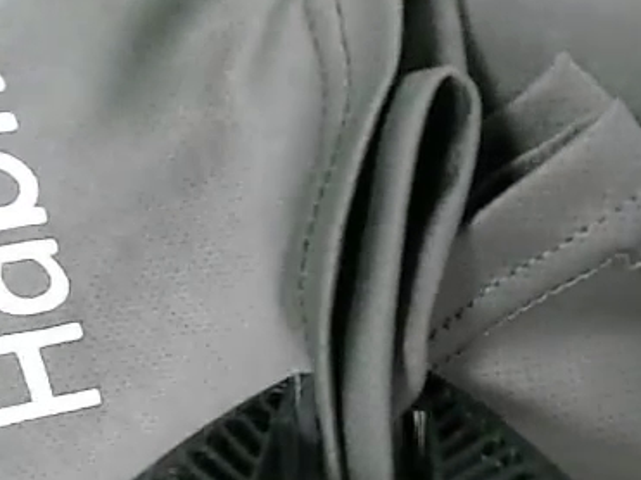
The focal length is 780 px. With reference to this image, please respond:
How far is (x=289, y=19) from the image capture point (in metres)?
0.140

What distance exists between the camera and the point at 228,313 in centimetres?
15.0

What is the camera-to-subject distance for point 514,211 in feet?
0.441

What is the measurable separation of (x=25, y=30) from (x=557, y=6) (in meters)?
0.093

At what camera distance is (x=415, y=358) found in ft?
0.423

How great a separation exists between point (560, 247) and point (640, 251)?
0.014 meters

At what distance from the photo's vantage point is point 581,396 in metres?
0.142

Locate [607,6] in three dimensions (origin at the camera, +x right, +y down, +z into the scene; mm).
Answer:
(49, -40, 134)

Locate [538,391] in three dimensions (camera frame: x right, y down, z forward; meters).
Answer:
(0.040, 0.028, 0.142)

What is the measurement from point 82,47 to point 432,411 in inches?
3.47

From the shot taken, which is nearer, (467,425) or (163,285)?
(467,425)

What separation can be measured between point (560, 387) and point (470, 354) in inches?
0.69

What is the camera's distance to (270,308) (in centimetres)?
14.7

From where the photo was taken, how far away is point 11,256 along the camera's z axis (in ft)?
0.498

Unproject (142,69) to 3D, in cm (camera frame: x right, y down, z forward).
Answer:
(-3.2, -3.0, 14.4)

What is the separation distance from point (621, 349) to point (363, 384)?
51 millimetres

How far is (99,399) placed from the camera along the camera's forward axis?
6.17 inches

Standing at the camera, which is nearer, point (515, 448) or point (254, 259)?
point (515, 448)

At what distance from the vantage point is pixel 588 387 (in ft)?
0.465

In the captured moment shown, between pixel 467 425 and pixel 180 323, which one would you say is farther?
pixel 180 323

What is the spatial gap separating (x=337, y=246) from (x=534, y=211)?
3.5 cm
